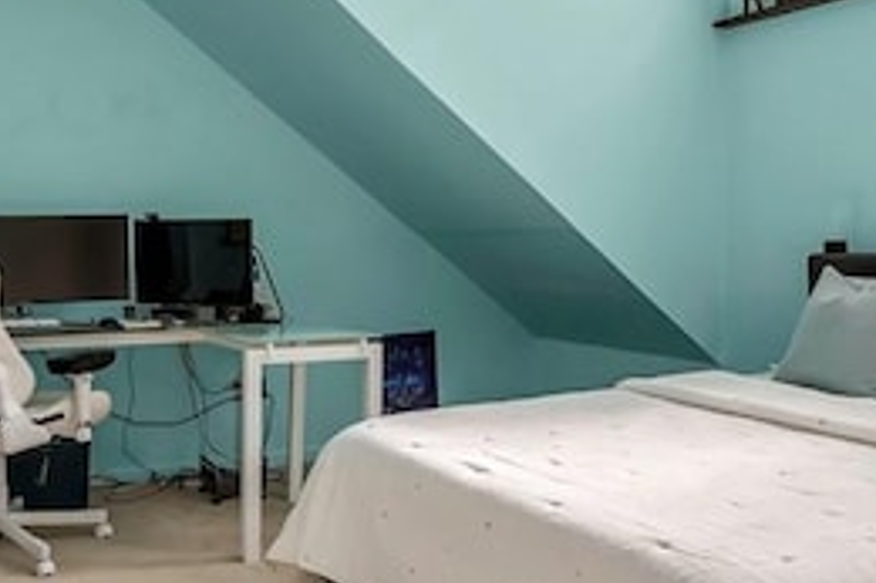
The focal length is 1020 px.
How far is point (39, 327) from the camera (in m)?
3.79
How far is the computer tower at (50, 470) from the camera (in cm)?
389.6
